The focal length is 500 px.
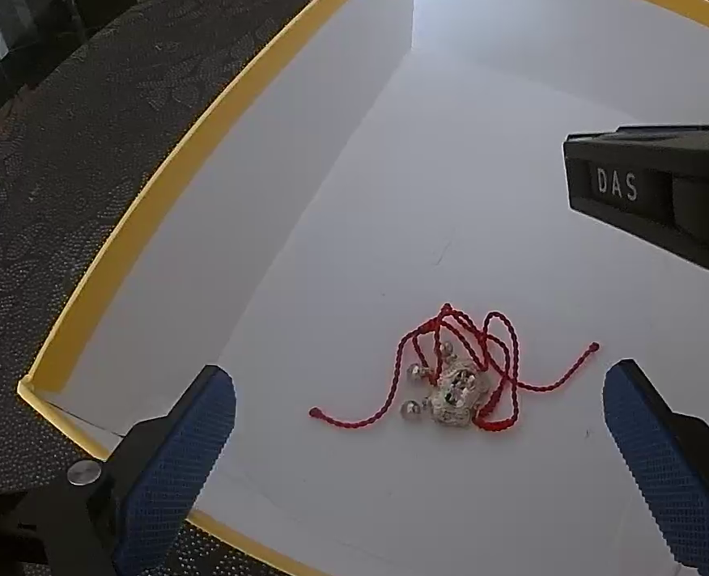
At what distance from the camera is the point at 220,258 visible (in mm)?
194

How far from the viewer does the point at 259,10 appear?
0.362 meters

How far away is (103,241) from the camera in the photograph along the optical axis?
0.258 m

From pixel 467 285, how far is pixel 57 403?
7.29 inches

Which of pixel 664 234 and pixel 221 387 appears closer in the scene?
pixel 664 234

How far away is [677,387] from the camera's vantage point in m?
0.205

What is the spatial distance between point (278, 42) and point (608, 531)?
0.245 m

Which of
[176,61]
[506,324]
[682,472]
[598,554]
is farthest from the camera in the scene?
[176,61]

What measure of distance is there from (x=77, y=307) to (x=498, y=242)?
19.9cm

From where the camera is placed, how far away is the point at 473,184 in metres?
0.266

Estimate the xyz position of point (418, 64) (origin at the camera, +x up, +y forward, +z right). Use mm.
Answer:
(154, 315, 42)

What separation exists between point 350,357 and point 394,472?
0.180ft

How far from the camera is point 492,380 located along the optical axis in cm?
21.3

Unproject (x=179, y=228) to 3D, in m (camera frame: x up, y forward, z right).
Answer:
(0.019, 0.160, -0.060)

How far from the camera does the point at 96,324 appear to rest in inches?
5.20

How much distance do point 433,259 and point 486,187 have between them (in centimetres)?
5.7

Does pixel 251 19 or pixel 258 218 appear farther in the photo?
pixel 251 19

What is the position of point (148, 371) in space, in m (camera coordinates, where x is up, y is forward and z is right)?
(-0.031, 0.168, -0.075)

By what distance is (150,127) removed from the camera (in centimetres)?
29.9

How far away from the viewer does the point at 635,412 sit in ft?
0.290

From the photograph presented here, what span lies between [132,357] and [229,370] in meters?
0.069

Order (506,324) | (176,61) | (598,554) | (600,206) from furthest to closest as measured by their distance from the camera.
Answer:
(176,61)
(506,324)
(598,554)
(600,206)
